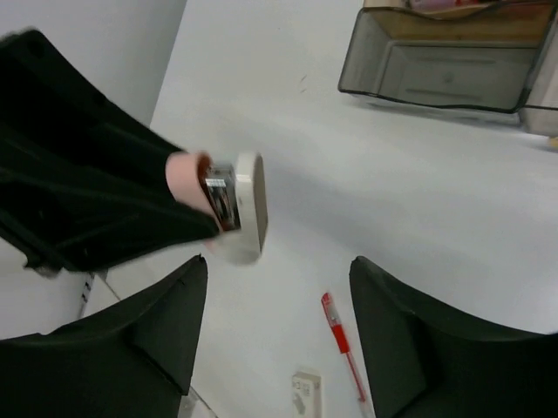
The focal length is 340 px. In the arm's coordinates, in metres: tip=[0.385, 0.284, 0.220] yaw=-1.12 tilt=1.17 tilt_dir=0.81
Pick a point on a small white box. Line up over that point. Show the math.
Small white box: at (307, 385)
Going straight down, the gripper lands at: (434, 269)
Offset right in the image ≈ -0.151 m
Offset up in the image ≈ -0.130 m
Image right, in the arm's axes = (cos(yaw), sin(yaw)) = (cos(-1.12), sin(-1.12)) = (0.436, -0.900)
Image up, in the arm's axes = (-sin(yaw), cos(yaw)) = (0.900, 0.436)
Move = offset right × image right + offset up × image up = -0.151 × (0.436, -0.900) + (-0.130) × (0.900, 0.436) = (-0.183, 0.079) m
New position = tip + move = (0.385, 0.284) + (-0.183, 0.079) = (0.202, 0.363) m
Length of the move = √((-0.183)² + 0.079²) = 0.199 m
Lined up to begin with (within 0.02 m)? 0.199 ≥ 0.02, so no
